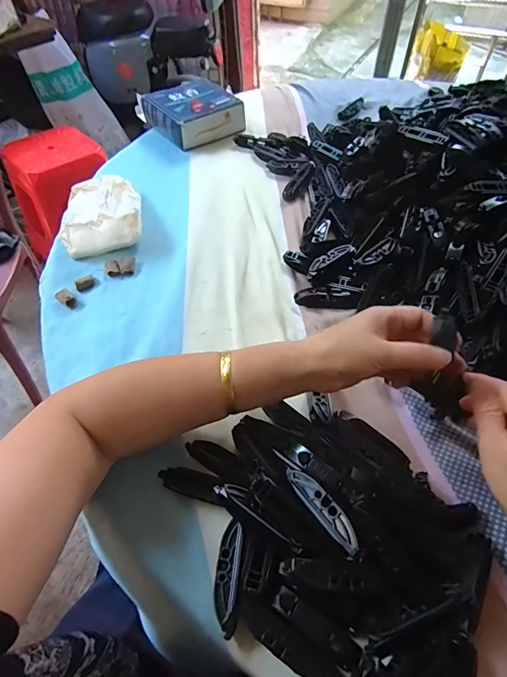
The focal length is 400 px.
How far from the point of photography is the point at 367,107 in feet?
2.733

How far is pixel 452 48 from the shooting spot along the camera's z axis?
2119mm

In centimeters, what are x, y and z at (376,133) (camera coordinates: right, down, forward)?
(18.4, -30.7, 59.6)

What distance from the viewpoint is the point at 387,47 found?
2.197 m

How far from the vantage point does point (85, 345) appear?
1.456 feet

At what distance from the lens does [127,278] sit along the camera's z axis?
516mm

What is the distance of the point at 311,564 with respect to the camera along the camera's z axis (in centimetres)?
28.0

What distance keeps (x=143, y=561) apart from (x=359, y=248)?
1.401 feet

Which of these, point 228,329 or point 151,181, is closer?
point 228,329

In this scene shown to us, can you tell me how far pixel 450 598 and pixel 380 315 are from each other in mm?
203

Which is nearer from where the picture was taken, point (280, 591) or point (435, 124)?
point (280, 591)

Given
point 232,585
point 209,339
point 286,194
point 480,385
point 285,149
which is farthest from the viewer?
point 285,149

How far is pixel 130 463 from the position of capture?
0.350 meters

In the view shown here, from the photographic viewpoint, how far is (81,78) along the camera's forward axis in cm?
192.6

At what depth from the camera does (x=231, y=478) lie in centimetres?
34.3

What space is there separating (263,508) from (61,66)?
2.301 m

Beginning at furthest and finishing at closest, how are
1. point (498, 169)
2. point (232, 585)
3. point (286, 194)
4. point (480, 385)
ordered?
point (286, 194) > point (498, 169) > point (480, 385) > point (232, 585)

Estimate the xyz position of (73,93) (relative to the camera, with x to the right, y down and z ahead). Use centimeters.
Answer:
(-90.8, -123.2, 199.5)

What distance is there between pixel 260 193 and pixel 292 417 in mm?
401

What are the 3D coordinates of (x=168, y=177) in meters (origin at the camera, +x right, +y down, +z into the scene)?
(-0.142, -0.269, 0.663)

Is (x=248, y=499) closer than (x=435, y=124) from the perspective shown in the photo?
Yes

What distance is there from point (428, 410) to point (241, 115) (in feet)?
2.074

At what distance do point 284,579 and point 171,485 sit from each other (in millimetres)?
118
